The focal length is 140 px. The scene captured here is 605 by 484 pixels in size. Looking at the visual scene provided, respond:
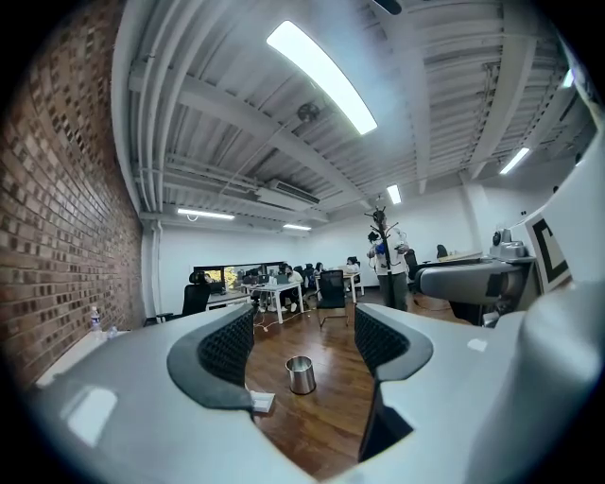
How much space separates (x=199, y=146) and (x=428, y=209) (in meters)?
5.45

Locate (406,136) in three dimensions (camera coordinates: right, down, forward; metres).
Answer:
(1.689, -1.678, 1.792)

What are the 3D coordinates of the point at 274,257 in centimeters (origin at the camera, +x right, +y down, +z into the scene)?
(-120.2, 82.9, 556.7)

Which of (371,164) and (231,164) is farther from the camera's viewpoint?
(371,164)

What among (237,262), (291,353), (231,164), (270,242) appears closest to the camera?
(291,353)

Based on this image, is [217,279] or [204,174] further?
[217,279]

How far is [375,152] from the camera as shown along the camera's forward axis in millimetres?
2229

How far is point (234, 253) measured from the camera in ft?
14.25

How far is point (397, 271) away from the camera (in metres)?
1.54

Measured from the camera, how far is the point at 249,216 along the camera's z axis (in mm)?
4402

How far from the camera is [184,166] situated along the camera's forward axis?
5.112 feet

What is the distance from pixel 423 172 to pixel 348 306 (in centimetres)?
361.9

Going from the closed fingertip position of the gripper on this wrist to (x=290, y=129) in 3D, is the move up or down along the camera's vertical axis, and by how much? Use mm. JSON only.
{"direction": "up", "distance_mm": 1506}

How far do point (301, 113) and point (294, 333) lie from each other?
292.9 cm

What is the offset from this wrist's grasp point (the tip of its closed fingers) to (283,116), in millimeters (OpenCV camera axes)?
(-277, -1542, 1340)

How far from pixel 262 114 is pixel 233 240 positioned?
386.0 centimetres

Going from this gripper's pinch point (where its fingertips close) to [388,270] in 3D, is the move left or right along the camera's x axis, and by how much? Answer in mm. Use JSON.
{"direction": "right", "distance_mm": 945}

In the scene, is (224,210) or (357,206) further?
(357,206)

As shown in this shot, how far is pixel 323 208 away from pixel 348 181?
183.8 centimetres

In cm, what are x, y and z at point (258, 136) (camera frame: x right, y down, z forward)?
(-53.3, -115.6, 140.5)

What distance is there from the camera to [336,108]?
1.37 metres

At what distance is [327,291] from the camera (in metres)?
2.62

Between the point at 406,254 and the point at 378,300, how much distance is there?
1.43 metres

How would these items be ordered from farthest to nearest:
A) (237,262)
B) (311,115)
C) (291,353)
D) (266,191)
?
1. (237,262)
2. (266,191)
3. (291,353)
4. (311,115)

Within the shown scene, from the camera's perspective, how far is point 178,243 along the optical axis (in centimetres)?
305.7

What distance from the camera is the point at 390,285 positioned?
1.43 meters

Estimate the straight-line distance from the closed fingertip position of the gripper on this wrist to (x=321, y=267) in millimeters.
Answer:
4504
